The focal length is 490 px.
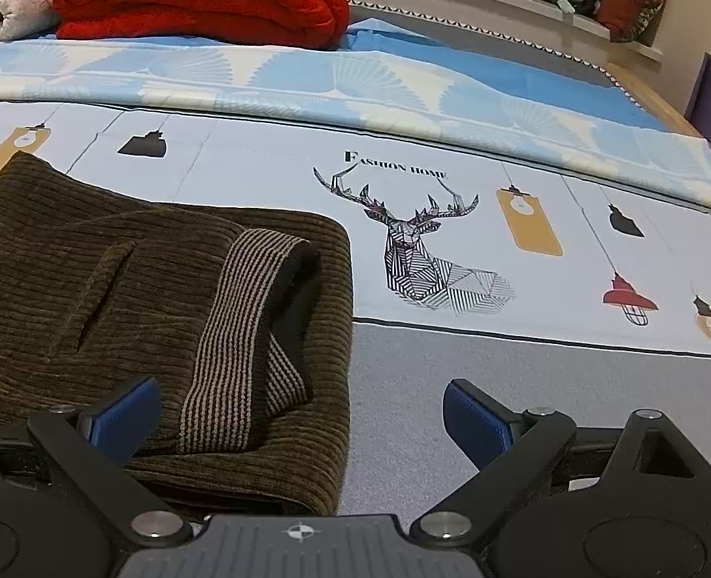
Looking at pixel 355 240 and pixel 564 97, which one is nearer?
pixel 355 240

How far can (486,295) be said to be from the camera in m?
0.432

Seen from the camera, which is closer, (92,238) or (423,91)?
(92,238)

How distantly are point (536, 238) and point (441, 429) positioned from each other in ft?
0.920

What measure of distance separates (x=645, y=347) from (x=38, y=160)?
57.6cm

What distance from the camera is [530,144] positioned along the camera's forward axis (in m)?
0.685

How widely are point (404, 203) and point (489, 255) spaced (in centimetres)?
10.8

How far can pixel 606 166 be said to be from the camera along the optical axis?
2.238ft

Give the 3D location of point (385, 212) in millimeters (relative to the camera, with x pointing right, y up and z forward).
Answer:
(31, 77, 494)

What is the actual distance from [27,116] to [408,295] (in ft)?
1.821

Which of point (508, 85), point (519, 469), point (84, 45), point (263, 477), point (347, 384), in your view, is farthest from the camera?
point (508, 85)

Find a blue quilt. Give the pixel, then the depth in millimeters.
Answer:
[308,84], 703 millimeters

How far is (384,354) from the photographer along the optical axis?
0.363 m

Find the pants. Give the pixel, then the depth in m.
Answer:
[99, 306], 0.277 m

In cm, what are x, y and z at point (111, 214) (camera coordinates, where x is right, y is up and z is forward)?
(-18.0, 5.5, 32.9)

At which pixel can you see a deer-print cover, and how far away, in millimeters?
(504, 248), 490 millimeters

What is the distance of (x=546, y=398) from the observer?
0.358m

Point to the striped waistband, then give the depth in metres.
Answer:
(236, 333), 0.263 metres

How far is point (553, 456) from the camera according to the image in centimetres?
7.7

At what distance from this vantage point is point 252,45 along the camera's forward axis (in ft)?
2.665

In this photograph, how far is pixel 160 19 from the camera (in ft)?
2.474
